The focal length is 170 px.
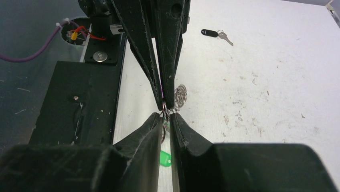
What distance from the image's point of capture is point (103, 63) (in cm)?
38.0

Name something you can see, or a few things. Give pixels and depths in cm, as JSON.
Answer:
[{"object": "green key", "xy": [164, 159], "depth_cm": 31.1}]

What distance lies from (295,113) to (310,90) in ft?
0.318

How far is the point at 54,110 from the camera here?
32.2 centimetres

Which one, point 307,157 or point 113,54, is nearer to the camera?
point 307,157

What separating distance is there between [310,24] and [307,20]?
1.7 cm

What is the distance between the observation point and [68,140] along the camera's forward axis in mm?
302

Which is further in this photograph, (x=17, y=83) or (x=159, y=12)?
(x=17, y=83)

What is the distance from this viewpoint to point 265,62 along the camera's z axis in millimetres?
465

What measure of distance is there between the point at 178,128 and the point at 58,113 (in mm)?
302

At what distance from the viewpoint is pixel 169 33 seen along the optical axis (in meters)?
0.124

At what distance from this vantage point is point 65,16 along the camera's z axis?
43.4 cm

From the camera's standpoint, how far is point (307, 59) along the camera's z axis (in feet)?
1.618

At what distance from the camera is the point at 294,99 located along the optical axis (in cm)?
42.0

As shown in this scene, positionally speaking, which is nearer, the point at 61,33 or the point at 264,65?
the point at 61,33

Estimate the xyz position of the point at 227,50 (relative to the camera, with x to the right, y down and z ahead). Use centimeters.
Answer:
(15.8, -12.2, 46.3)

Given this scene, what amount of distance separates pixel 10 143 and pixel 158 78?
309 mm

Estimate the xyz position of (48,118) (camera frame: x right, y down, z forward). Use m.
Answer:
(-0.219, 0.041, 0.314)
